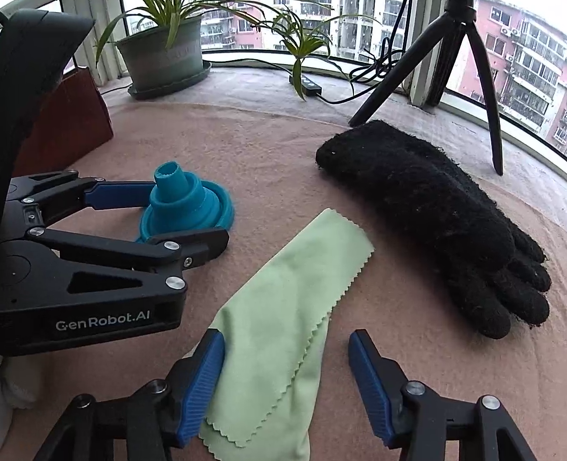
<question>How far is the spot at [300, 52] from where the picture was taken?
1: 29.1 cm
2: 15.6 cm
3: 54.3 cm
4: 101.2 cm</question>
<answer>1</answer>
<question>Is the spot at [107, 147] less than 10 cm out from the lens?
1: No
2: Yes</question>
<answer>1</answer>
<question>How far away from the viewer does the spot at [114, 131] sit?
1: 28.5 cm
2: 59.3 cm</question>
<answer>1</answer>
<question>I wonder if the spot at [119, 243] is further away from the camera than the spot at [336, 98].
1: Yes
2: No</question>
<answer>2</answer>
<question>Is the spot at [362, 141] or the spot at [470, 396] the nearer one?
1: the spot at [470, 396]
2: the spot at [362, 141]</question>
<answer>1</answer>
